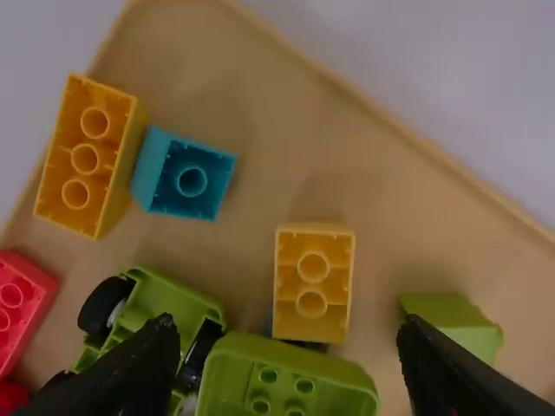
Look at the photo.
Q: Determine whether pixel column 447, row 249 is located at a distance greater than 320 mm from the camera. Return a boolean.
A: False
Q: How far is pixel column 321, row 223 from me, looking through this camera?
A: Roughly 158 mm from the viewpoint.
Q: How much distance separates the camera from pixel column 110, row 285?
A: Approximately 161 mm.
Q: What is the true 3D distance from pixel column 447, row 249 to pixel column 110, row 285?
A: approx 160 mm
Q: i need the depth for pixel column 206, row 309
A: Pixel column 206, row 309 sits about 165 mm away.
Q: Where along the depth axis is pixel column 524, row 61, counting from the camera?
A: Roughly 144 mm.
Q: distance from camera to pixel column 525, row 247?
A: Pixel column 525, row 247 sits about 151 mm away.
